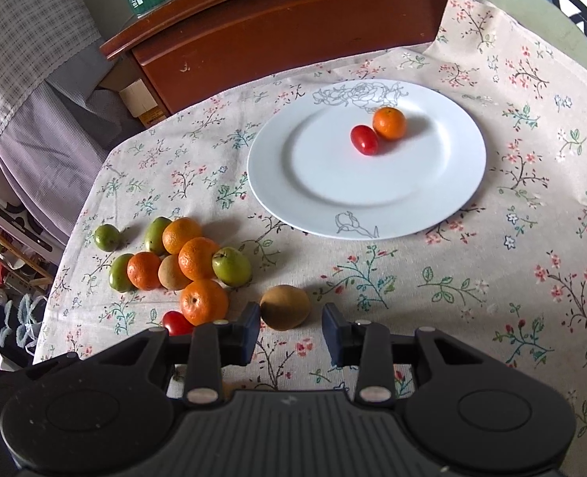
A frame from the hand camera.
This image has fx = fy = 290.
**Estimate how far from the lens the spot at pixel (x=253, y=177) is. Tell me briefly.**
Around 9.3 in.

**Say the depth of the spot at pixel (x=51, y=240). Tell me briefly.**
About 25.8 in.

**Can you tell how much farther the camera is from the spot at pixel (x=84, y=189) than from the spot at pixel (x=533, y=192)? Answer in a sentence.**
The spot at pixel (x=84, y=189) sits 14.1 in further back.

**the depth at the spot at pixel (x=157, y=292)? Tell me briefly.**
Estimated at 8.8 in.

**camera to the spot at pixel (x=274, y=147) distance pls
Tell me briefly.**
10.2 in, roughly.

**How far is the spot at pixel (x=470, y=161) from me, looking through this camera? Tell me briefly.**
Roughly 7.4 in from the viewpoint.

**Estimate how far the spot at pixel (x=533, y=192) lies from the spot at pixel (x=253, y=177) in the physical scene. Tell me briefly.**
Roughly 9.0 in.

